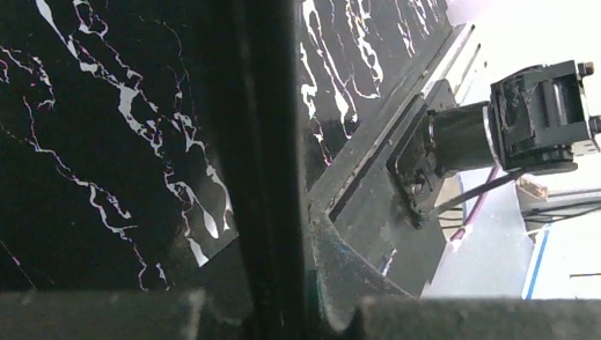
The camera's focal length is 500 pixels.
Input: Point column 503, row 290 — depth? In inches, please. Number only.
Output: 24.1
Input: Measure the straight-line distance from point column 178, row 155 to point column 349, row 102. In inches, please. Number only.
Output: 7.1
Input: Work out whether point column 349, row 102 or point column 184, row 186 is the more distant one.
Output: point column 349, row 102
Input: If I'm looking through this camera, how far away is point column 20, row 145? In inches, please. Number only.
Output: 7.1
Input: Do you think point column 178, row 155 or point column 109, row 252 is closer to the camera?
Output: point column 109, row 252
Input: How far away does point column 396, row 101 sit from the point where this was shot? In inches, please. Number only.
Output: 18.1
